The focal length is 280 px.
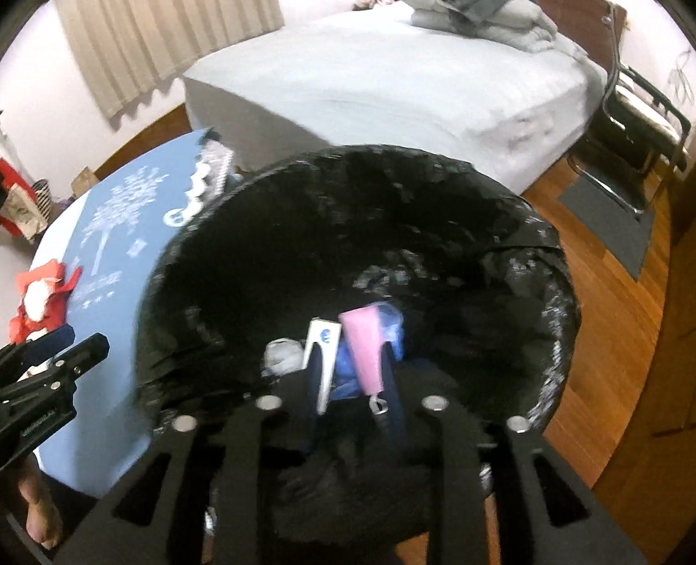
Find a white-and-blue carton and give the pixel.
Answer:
(325, 349)

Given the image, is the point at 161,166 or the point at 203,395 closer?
the point at 203,395

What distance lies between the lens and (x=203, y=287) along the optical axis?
25.4 cm

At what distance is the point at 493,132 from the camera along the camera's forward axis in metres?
0.43

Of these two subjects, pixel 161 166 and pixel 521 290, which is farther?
pixel 161 166

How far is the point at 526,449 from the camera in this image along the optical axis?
5.4 centimetres

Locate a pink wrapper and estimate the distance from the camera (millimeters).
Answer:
(366, 344), 279 millimeters

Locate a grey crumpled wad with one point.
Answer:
[282, 356]

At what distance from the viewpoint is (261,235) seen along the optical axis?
288 millimetres

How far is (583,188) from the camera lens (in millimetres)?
854

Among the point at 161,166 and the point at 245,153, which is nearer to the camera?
the point at 161,166

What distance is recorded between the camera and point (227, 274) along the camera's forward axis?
274 mm

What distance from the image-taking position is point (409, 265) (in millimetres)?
338

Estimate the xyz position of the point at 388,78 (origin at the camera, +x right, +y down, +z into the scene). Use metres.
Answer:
(0.087, -0.443, 0.482)

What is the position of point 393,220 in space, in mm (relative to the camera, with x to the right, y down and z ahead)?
(51, -70, 305)

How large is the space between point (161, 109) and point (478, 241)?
239.3cm

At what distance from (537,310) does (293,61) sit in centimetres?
92.5

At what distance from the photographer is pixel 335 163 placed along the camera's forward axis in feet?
0.89

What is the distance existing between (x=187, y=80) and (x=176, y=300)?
1.62 meters

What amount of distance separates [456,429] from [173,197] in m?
0.39
